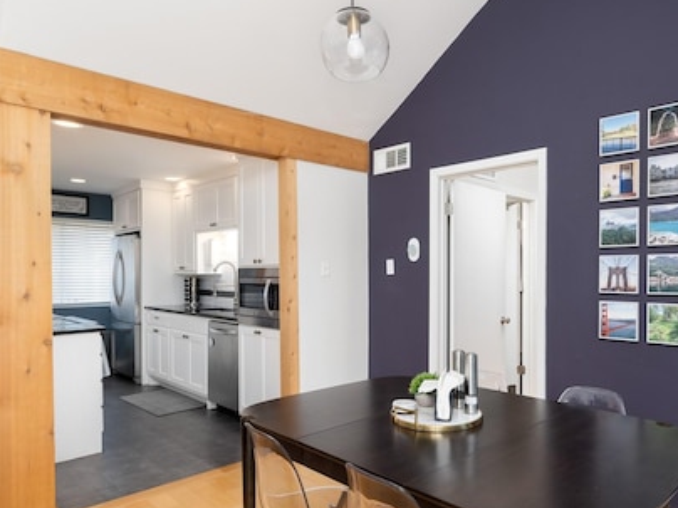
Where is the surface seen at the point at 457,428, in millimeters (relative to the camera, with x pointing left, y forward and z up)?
(-405, 1696, -594)

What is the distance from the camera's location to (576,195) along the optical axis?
286 cm

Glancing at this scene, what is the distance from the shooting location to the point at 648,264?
8.34 ft

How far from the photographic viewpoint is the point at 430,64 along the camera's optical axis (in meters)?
3.73

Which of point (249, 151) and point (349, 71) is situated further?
point (249, 151)

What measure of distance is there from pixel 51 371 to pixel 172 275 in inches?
149

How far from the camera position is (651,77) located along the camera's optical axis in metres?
2.58

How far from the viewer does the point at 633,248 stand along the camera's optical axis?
2601mm

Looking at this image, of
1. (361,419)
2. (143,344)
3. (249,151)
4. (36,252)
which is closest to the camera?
(361,419)

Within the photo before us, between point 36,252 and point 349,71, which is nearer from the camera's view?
point 349,71

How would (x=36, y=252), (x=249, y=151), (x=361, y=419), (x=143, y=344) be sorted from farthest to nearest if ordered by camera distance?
(x=143, y=344) > (x=249, y=151) > (x=36, y=252) > (x=361, y=419)

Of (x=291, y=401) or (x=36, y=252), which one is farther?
(x=36, y=252)

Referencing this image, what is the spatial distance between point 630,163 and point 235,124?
241 cm

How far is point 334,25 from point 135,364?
539 cm

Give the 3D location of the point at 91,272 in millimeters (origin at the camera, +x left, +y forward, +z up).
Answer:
(3167, 7175, -258)

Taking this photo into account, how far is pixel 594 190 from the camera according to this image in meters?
2.77

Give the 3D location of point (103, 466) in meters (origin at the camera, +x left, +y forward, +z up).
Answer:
(1.54, 3.57, -1.42)

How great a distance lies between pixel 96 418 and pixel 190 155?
2.41m

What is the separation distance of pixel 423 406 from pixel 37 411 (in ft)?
6.65

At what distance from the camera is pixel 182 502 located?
2974mm

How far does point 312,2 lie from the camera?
10.1ft

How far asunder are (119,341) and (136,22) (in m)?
4.84

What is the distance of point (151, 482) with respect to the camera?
328cm
